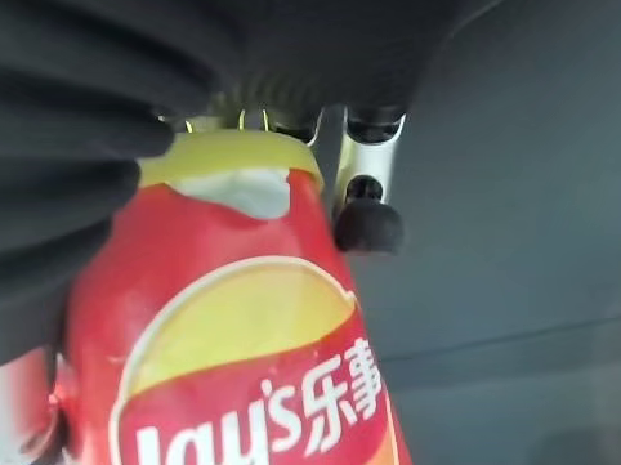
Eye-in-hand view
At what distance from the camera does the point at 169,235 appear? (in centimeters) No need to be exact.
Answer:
8
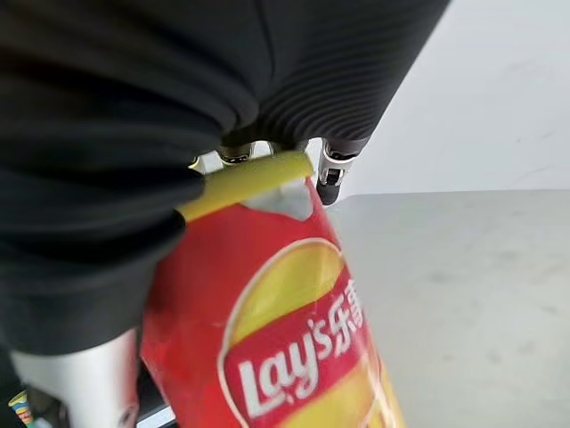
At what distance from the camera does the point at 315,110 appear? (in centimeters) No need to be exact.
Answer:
8
